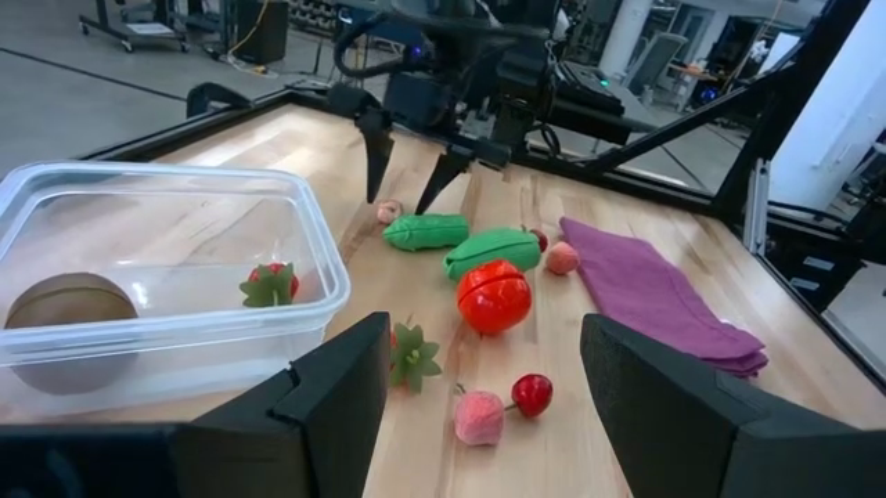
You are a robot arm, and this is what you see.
required lateral move for the small strawberry seen at <274, 284>: Left.
the small strawberry seen at <274, 284> distance from viewpoint: 28 cm.
